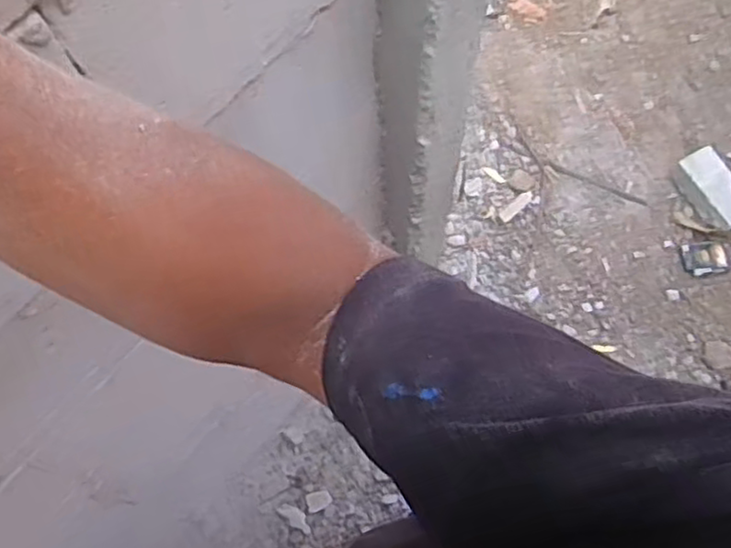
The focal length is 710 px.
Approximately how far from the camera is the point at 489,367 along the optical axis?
254mm

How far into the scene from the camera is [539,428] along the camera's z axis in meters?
0.233

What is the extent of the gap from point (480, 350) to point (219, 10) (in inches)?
14.78

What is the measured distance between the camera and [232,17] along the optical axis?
1.779 feet

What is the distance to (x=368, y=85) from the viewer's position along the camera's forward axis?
0.811m

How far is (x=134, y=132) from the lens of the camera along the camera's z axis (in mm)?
236

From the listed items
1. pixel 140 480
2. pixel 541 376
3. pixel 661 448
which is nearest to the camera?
pixel 661 448

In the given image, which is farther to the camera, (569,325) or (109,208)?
(569,325)

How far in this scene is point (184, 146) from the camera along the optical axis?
25.1 centimetres

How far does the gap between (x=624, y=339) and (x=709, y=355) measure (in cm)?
18.3

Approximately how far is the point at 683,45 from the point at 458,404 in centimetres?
175.2

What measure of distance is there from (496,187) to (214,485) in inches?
35.29

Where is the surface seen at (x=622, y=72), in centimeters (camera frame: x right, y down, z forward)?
(62.0, -48.7, 171.9)

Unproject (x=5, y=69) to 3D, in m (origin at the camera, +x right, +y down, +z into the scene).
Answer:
(-0.099, -0.056, 0.200)

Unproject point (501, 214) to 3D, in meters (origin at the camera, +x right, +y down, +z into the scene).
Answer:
(0.309, -0.134, 1.607)

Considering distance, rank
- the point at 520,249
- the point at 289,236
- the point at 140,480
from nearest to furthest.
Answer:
1. the point at 289,236
2. the point at 140,480
3. the point at 520,249

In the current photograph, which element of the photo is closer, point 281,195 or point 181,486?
point 281,195

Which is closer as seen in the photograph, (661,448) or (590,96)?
(661,448)

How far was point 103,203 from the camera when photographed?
0.226 metres

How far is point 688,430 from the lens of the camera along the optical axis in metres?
0.220

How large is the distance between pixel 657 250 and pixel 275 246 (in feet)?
4.790

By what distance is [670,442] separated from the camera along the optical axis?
0.219 metres

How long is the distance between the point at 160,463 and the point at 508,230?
34.97 inches
